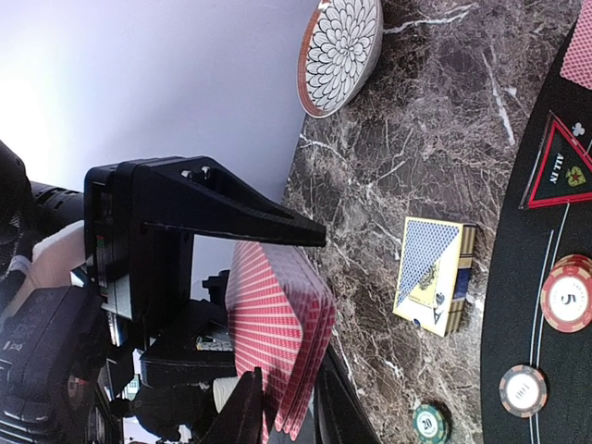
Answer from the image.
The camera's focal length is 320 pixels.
Operator: Calculate the distance from the card box at (435, 275) to the plate at (340, 42). I need it in cm.
Robot: Roughly 34.0 centimetres.
Operator: Is pixel (246, 339) less than 6 centimetres out from the lens? (Y/N)
Robot: N
Operator: Need to know if pixel (213, 51) is further from the camera than the card box at (435, 275). (Y/N)
Robot: Y
Operator: Tell me how far into the scene pixel (423, 33) sits, measured from the camera. I need it in cm.
Robot: The depth is 26.3 centimetres.
Operator: Can you tell if pixel (77, 80) is closer to the camera than pixel (539, 376)? (Y/N)
Robot: N
Operator: what is distance of the plate at (340, 42) to the camera
I need it in cm.
Robot: The camera is 39.3 centimetres from the plate at (340, 42).
Operator: Could you tell me how far apart pixel (142, 315) and pixel (77, 80) really are (cm)?
Robot: My estimate is 48.4 centimetres.
Operator: So how far away from us is pixel (341, 283) in this picture (cm)?
Robot: It's 39.5 centimetres away.
